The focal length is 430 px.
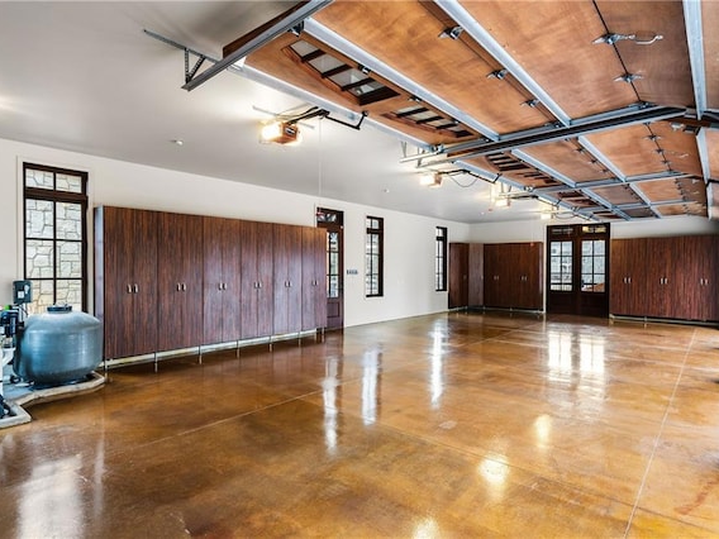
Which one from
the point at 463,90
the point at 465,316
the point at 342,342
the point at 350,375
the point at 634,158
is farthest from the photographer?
the point at 465,316

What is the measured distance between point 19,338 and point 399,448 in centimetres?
431

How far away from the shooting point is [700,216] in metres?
10.2

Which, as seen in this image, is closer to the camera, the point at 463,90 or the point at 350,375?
the point at 463,90

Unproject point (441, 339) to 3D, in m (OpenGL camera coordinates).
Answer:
(1.58, -1.36, -8.30)

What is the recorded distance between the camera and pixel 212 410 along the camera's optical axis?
13.8 feet

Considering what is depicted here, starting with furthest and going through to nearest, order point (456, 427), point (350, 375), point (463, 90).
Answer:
point (350, 375) → point (456, 427) → point (463, 90)

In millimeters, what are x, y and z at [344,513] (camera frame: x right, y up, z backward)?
(-84, -1405, -2462)

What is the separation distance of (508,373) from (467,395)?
4.03ft

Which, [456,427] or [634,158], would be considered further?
[634,158]

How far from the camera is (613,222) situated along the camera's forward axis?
11447 mm

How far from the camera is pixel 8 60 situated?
3.07 m

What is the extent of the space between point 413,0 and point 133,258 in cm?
507

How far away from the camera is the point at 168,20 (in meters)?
2.52

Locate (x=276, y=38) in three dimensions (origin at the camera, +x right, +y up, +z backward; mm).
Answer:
(-436, 1213, -2242)

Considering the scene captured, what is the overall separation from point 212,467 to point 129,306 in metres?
3.40

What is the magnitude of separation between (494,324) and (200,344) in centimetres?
699

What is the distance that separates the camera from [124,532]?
2.28 meters

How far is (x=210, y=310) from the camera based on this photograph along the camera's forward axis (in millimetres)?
6498

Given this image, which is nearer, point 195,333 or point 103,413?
point 103,413

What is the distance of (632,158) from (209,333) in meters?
5.96

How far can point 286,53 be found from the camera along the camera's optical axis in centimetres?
251

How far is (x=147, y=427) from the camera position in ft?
12.3
